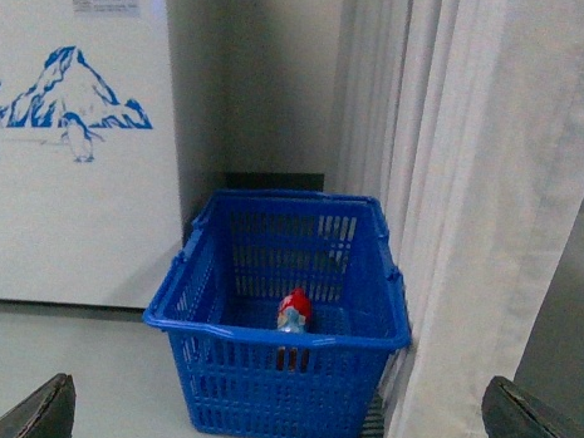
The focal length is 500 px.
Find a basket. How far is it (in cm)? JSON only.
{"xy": [259, 377], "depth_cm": 66.0}
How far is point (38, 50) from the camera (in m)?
0.672
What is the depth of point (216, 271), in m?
0.858
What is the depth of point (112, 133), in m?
0.725
